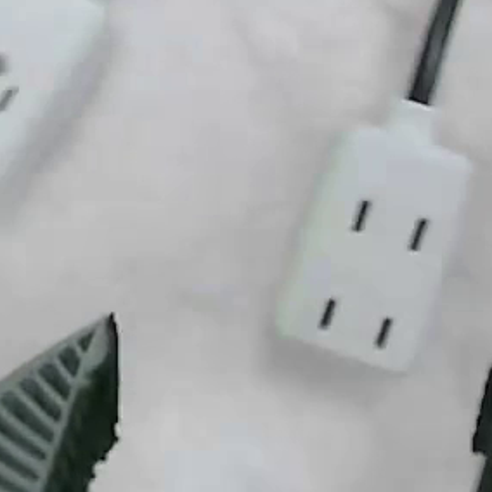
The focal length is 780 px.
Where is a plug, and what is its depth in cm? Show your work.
Position in the image: (378, 239)
Edge pixels: (340, 354), (420, 105)
Apparent span = √((420 − 340)² + (354 − 105)²) = 262 px
Actual span ≈ 5.3 cm
Depth = focal length × actual span / apparent span = 780 × 5.3 / 262 = 15.8 cm
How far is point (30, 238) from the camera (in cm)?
19.0
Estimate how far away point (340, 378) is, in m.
0.176
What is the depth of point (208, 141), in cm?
17.6
